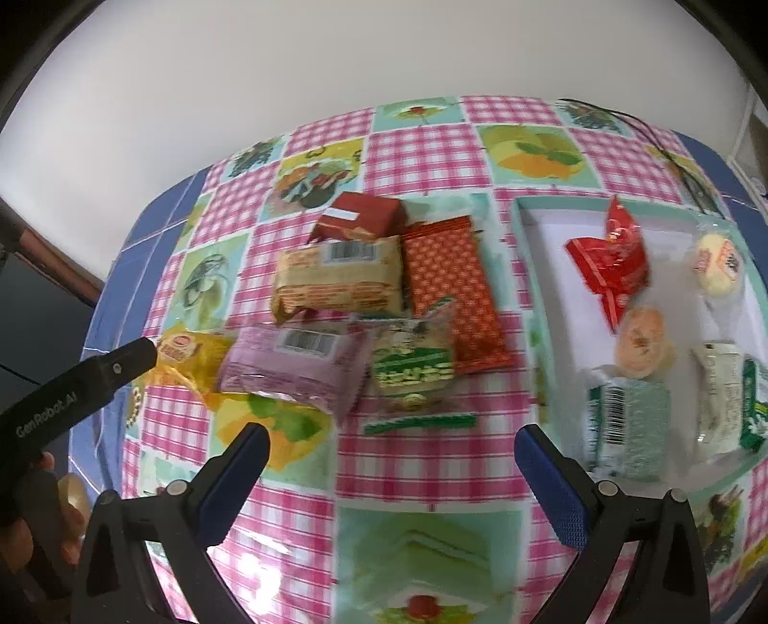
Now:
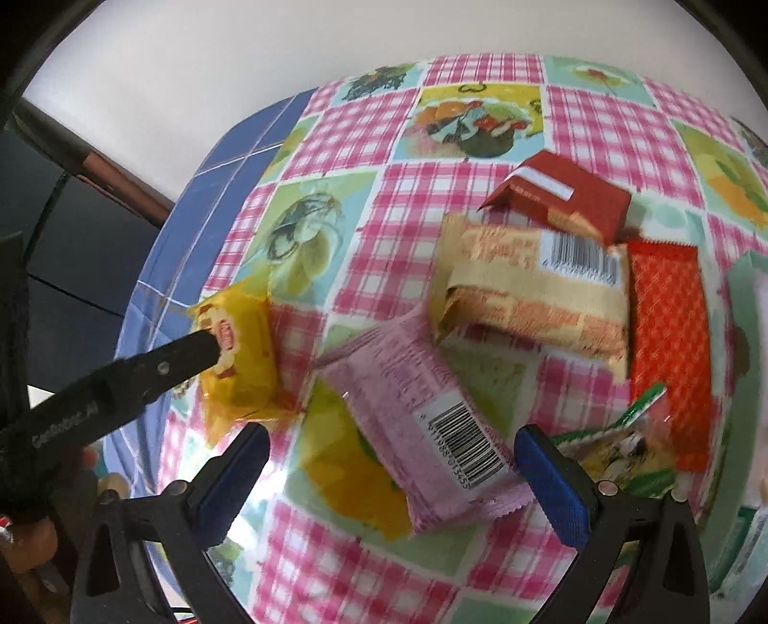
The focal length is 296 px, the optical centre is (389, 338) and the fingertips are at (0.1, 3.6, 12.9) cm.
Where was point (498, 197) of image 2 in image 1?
[313, 232]
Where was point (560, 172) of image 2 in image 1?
[352, 203]
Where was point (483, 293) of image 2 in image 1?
[289, 288]
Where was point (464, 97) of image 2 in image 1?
[309, 161]
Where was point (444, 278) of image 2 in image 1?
[274, 287]
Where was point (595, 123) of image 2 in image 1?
[400, 155]
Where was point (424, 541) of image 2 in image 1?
[298, 464]
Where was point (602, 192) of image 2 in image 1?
[379, 206]
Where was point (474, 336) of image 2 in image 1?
[305, 321]
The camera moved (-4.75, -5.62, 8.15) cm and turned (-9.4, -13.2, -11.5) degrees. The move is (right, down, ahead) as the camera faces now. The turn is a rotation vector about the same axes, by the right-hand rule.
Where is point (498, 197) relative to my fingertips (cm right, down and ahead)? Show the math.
Same point in image 1: (313, 232)
Lens distortion: too large to triangulate
Depth ~ 14.0 cm
Right of the camera ~ 5.9 cm
Down from the camera ~ -7.6 cm
From the fingertips = (right, down, depth) - fingertips = (5.9, -7.6, 14.0) - (0.1, 3.6, 12.9) = (5.8, -11.2, 1.1) cm
If I closed now, would that point be between the fingertips? no
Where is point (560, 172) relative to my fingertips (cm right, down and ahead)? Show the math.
Same point in image 1: (352, 203)
Lens distortion: too large to triangulate
Depth ~ 12.1 cm
Right of the camera ~ 9.2 cm
Down from the camera ~ -8.9 cm
From the fingertips = (right, down, depth) - fingertips = (9.2, -8.9, 12.1) - (0.1, 3.6, 12.9) = (9.1, -12.5, -0.8) cm
If I closed now, would that point be between the fingertips? no
